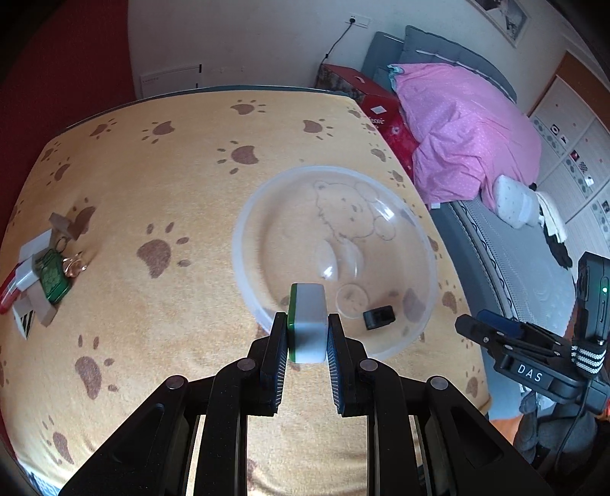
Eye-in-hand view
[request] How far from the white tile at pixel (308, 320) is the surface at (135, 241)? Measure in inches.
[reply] 8.8
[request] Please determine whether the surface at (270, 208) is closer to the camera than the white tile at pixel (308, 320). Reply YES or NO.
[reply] NO
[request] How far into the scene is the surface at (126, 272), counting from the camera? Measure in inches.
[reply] 7.7
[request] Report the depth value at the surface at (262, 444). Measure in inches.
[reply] 6.4
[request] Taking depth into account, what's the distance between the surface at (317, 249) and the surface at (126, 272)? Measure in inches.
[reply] 8.4
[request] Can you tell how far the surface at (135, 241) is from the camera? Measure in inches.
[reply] 8.3
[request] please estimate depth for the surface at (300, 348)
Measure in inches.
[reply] 4.3
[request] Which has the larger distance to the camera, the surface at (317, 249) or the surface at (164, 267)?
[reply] surface at (317, 249)
